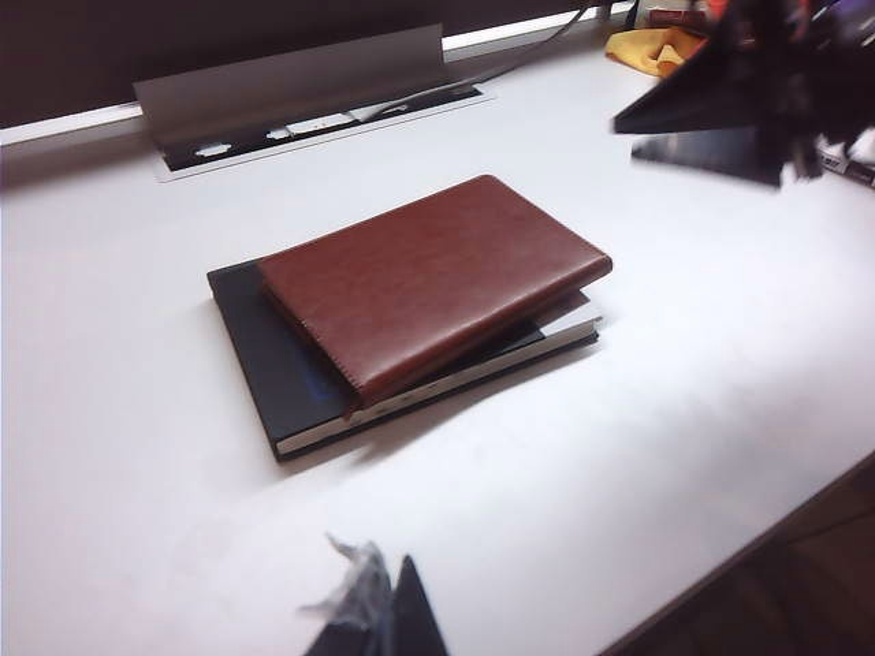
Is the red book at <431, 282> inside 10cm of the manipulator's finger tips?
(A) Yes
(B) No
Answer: (B)
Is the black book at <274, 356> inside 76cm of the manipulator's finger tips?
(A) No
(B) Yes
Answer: (B)
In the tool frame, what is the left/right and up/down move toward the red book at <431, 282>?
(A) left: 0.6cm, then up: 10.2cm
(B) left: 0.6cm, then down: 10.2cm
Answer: (B)
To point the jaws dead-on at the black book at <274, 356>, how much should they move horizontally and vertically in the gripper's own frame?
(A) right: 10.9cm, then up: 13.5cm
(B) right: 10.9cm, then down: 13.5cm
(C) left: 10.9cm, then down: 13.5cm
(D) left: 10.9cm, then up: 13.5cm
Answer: (C)
